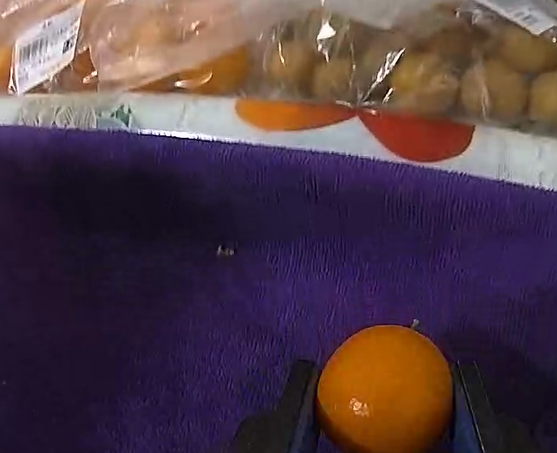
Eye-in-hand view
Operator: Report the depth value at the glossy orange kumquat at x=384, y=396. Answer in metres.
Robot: 0.095 metres.
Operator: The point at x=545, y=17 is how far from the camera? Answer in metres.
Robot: Depth: 0.162 metres.
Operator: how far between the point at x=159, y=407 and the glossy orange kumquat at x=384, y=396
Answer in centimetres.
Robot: About 7.6 centimetres apart.
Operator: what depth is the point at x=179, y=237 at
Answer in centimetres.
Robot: That's 16.9 centimetres.
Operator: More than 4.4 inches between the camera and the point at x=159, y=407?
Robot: Yes
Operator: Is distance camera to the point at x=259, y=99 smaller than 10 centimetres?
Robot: No
